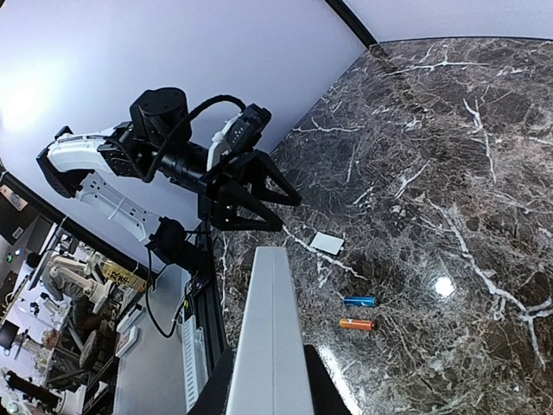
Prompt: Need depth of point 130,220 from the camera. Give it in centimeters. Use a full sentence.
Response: The distance from the camera to point 130,220 is 57.9 cm.

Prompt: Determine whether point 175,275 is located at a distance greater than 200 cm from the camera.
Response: No.

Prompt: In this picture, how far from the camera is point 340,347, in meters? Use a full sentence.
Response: The distance from the camera to point 340,347 is 0.298 m.

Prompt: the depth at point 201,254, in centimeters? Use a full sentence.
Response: Point 201,254 has a depth from the camera of 68.6 cm.

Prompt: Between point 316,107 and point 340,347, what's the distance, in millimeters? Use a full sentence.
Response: The real-world distance between point 316,107 and point 340,347 is approximately 613 mm.

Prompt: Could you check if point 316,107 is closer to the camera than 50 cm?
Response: No.

